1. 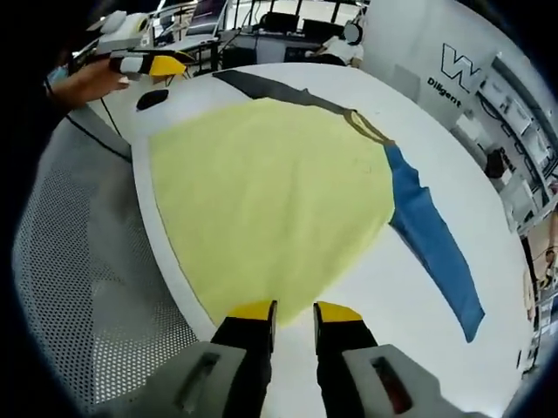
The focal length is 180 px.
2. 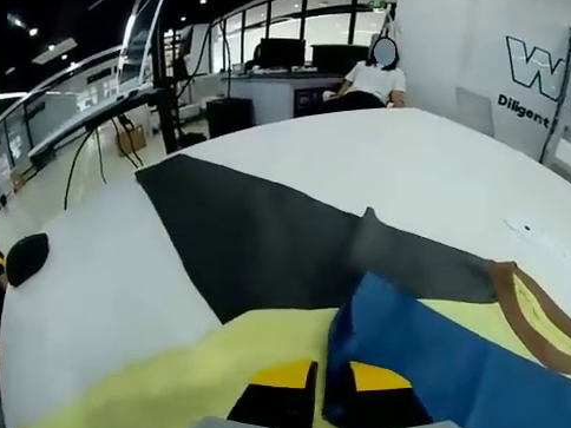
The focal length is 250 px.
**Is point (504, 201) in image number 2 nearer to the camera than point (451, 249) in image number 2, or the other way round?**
point (451, 249) in image number 2

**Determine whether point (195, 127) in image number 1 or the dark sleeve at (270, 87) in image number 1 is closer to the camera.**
point (195, 127) in image number 1

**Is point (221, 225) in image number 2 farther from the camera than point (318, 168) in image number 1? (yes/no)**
no

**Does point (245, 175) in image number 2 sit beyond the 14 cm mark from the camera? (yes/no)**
yes

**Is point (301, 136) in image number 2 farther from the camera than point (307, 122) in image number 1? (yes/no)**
yes

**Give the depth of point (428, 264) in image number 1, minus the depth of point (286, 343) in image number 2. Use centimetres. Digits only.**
9.0

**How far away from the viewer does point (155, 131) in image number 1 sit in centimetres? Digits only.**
25.9

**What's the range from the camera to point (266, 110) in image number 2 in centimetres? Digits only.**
202.9

